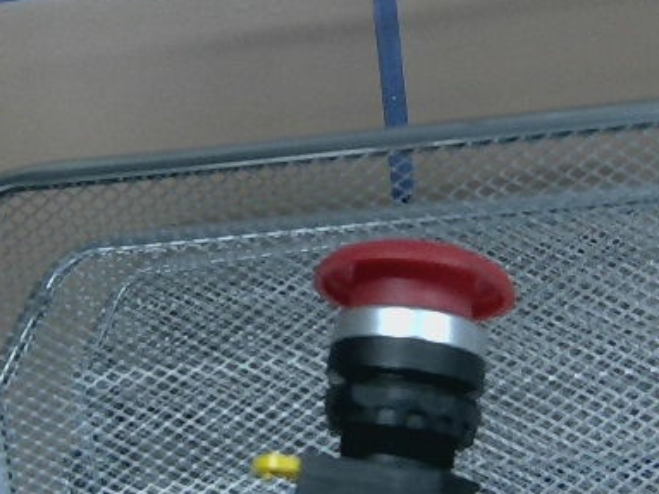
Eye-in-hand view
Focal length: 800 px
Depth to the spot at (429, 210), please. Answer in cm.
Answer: Somewhere near 31.4 centimetres.
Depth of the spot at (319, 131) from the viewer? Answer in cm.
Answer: I'd say 34.9 centimetres.
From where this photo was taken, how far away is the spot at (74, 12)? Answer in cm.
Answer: The camera is 35.0 centimetres from the spot at (74, 12).
